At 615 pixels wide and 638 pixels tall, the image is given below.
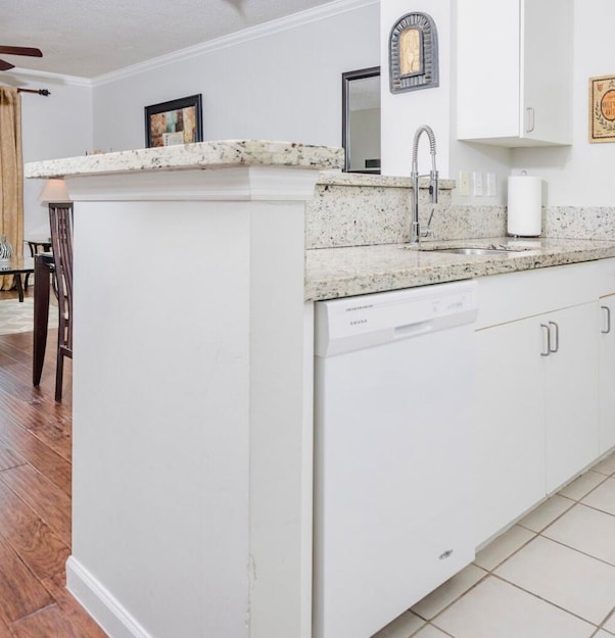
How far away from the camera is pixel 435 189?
7.28 ft

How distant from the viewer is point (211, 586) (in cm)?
112

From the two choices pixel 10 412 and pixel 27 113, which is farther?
pixel 27 113

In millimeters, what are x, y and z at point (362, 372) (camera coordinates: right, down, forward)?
(104, 101, 1211)

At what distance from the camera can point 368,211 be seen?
7.25 ft

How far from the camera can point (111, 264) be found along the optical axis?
4.41 feet

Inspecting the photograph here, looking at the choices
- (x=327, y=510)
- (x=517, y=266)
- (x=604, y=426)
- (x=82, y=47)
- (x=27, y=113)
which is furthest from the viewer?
(x=27, y=113)

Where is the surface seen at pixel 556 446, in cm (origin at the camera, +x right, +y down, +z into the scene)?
(79, 41, 203)

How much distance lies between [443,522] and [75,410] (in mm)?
913

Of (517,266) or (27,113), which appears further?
(27,113)

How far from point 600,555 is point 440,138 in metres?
1.63

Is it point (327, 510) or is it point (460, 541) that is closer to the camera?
point (327, 510)

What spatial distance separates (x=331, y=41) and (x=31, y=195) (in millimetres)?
4282

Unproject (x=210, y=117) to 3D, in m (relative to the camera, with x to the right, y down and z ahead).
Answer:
(-0.93, -1.93, 6.11)

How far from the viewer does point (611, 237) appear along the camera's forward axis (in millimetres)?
2704

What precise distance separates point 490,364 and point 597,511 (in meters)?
0.78

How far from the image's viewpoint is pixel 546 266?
6.28ft

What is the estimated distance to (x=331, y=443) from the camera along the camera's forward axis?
1.16m

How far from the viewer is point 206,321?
107cm

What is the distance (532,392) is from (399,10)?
170cm

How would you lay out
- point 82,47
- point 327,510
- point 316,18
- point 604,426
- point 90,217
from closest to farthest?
point 327,510 → point 90,217 → point 604,426 → point 316,18 → point 82,47

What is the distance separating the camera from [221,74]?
595 cm

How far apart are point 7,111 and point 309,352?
718cm
